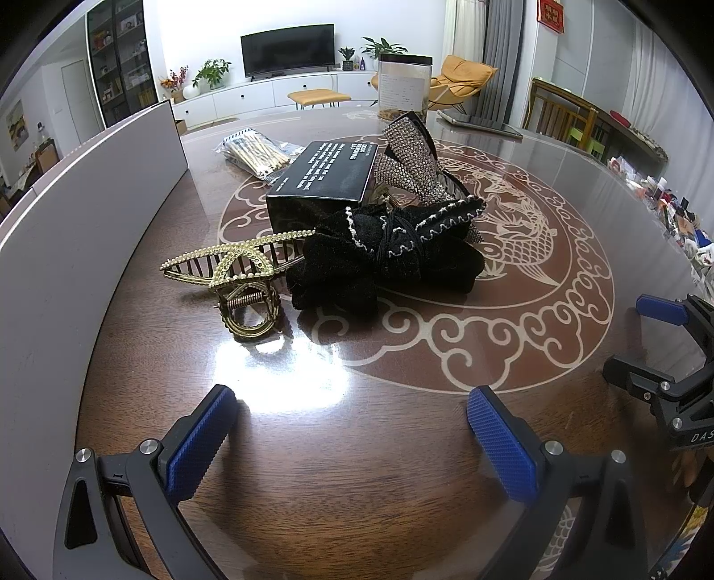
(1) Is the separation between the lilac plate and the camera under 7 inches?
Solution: not visible
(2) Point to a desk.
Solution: [357, 491]
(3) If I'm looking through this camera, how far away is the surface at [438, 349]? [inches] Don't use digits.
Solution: five inches
